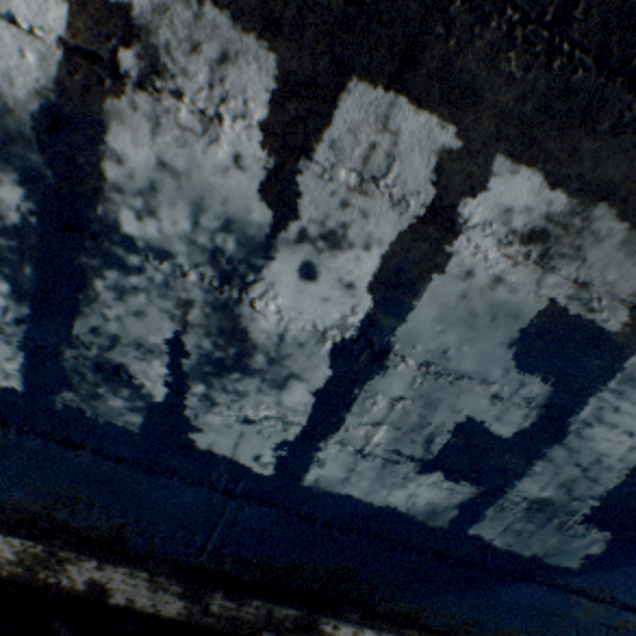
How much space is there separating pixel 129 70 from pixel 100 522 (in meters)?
1.30

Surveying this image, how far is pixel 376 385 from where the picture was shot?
156 centimetres

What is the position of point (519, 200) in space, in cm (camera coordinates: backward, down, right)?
(-124, -20, 37)

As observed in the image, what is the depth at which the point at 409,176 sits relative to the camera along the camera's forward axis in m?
1.25

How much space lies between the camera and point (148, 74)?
4.01 ft

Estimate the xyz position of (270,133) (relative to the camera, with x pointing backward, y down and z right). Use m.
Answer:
(-1.25, -0.30, -0.07)

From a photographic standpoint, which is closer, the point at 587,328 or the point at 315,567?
the point at 587,328

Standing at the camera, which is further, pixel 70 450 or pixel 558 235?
pixel 70 450

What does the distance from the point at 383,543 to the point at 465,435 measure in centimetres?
52

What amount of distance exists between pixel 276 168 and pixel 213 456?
2.69ft

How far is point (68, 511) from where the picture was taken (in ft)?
6.60

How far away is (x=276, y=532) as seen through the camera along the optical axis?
1.97 meters

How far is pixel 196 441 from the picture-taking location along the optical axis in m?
1.76

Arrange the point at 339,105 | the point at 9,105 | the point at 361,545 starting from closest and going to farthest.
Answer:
the point at 339,105
the point at 9,105
the point at 361,545

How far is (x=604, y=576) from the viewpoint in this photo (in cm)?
192

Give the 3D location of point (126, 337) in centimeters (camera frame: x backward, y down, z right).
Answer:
(-158, 5, -40)

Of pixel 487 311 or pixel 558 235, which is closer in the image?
pixel 558 235

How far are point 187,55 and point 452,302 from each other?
0.63m

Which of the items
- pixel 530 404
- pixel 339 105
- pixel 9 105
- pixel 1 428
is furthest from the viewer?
pixel 1 428

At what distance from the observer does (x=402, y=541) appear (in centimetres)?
192

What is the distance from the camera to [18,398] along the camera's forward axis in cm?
174

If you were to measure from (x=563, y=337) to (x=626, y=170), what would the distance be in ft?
1.23

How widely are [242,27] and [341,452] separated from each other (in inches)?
38.3
